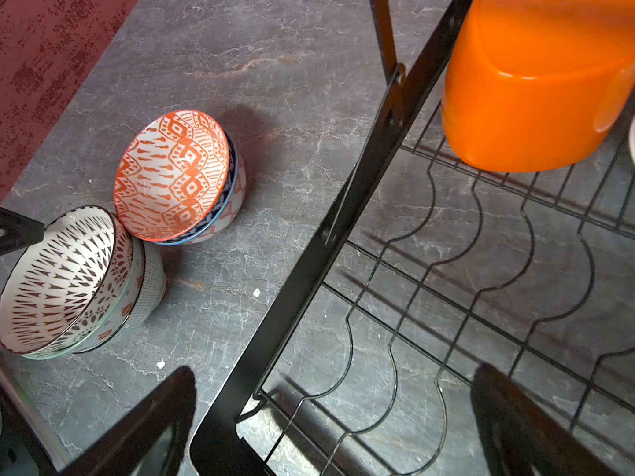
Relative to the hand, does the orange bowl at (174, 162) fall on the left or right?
My answer: left.
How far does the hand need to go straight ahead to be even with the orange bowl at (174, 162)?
The orange bowl at (174, 162) is 238 mm ahead.
